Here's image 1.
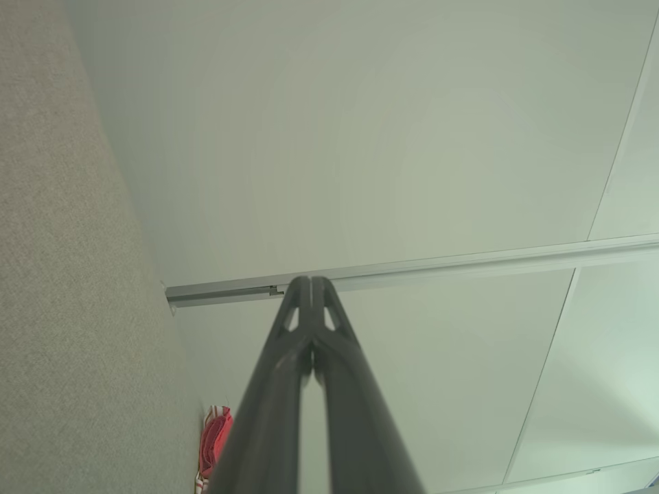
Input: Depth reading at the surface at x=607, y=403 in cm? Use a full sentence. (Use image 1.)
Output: Looking through the camera, the surface at x=607, y=403 is about 110cm away.
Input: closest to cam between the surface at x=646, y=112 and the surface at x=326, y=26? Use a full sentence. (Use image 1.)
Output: Of the surface at x=326, y=26 and the surface at x=646, y=112, the one nearer the lens is the surface at x=326, y=26.
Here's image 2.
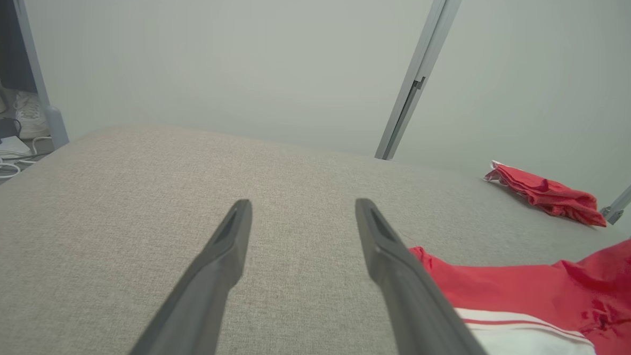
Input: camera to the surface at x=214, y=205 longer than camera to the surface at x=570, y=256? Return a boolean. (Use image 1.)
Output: false
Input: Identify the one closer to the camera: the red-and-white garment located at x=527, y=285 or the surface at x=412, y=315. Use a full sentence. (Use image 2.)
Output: Between the red-and-white garment located at x=527, y=285 and the surface at x=412, y=315, the one more in the foreground is the surface at x=412, y=315.
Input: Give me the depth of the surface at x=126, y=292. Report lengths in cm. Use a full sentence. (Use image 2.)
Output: From where the picture was taken, the surface at x=126, y=292 is about 19cm away.
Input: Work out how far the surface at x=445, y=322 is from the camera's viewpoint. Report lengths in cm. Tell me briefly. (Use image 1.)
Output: The surface at x=445, y=322 sits 87cm from the camera.
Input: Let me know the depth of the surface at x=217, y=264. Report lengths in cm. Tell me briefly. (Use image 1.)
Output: The surface at x=217, y=264 lies at roughly 73cm from the camera.
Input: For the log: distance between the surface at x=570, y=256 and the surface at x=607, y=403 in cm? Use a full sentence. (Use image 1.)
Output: A straight line from the surface at x=570, y=256 to the surface at x=607, y=403 would be 67cm long.
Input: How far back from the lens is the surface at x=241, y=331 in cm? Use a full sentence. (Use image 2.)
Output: Seen from the camera, the surface at x=241, y=331 lies at a depth of 19cm.
